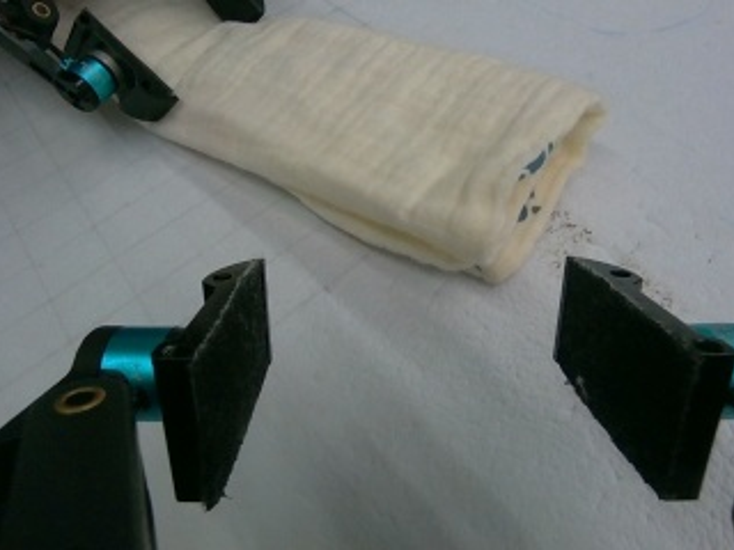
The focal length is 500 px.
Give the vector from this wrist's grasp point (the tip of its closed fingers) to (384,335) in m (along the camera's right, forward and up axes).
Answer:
(-0.003, 0.031, -0.011)

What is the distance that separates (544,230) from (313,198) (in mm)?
75

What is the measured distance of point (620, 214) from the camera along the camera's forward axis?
157 millimetres

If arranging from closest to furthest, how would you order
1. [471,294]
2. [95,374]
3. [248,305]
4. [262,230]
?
[95,374]
[248,305]
[471,294]
[262,230]

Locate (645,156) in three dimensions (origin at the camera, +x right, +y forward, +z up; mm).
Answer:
(94, 167, 40)

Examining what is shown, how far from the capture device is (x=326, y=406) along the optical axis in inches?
5.30

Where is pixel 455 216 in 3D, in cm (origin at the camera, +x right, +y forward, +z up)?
(2.4, 13.9, 1.6)

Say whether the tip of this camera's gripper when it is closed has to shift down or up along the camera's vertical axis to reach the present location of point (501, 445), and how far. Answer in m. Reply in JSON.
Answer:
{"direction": "down", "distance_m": 0.036}

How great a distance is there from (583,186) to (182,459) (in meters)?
0.15

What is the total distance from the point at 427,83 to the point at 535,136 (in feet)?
0.15

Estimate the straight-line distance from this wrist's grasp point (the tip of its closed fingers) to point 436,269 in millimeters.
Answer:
44

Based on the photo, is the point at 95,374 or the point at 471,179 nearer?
the point at 95,374

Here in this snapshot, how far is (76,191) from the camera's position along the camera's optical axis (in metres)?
0.19

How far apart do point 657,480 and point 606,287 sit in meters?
0.03

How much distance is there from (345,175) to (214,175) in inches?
2.32

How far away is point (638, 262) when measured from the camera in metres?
0.15

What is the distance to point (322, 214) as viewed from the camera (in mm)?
166

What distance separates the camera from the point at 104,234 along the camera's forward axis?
17.7cm

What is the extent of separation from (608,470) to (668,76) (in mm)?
149

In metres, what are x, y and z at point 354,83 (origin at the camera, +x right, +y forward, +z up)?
(-0.004, 0.176, 0.068)

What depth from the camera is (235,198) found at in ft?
0.59

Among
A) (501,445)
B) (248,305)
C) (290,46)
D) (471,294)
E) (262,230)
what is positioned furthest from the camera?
(290,46)

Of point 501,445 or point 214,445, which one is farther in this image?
point 501,445

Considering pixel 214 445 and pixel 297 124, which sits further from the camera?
pixel 297 124

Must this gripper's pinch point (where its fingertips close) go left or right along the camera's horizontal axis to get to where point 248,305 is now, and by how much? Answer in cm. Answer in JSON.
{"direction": "left", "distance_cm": 3.0}

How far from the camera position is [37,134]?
0.697ft

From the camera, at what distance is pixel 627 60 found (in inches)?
7.62
